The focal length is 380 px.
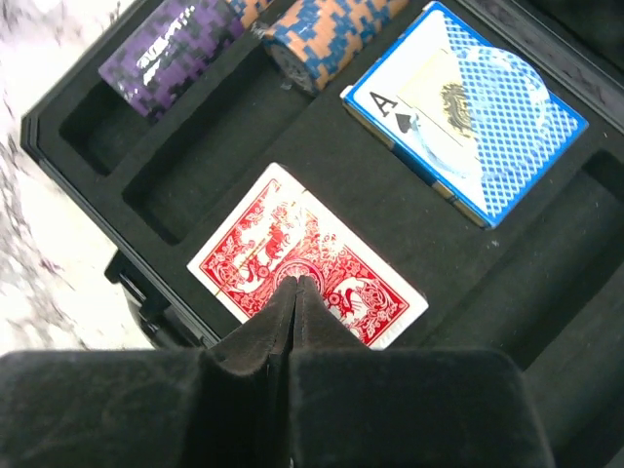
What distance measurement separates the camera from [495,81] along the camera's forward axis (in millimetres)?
167

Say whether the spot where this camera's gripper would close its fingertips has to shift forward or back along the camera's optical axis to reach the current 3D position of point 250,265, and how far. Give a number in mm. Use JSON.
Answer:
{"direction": "forward", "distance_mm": 28}

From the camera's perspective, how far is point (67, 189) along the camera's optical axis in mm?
193

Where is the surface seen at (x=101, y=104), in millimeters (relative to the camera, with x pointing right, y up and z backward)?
(-117, 72, -207)

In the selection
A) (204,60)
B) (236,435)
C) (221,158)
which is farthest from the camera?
(221,158)

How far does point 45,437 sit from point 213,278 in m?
0.15

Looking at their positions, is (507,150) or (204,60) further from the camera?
(204,60)

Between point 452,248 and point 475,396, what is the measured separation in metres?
0.15

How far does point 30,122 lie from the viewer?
0.652ft

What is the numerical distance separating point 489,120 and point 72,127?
0.692 feet

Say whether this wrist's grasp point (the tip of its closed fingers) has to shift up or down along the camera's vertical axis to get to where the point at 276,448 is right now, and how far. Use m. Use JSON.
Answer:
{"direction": "down", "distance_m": 0.021}

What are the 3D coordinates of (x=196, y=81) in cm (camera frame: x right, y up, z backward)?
(-6.0, 7.8, -19.1)

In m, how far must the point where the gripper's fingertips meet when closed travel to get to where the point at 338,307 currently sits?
0.03

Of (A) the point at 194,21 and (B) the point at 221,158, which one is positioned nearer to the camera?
(A) the point at 194,21

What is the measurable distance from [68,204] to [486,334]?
0.893ft

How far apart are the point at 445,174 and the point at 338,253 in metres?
0.06

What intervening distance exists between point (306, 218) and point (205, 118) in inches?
3.12

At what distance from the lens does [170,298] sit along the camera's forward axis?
0.604 feet

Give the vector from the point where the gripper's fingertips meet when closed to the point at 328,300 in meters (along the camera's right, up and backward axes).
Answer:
(0.012, -0.009, -0.024)

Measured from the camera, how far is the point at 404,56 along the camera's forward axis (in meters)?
0.18

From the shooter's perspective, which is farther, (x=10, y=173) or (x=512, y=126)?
(x=10, y=173)

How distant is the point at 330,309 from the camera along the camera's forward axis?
0.566ft

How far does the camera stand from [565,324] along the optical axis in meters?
0.17

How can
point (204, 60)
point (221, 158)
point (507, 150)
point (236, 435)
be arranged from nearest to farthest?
point (236, 435) < point (507, 150) < point (204, 60) < point (221, 158)

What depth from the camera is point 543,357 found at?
0.555ft

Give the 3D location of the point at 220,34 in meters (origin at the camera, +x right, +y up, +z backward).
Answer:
(-0.046, 0.099, -0.185)

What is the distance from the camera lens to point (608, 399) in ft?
0.59
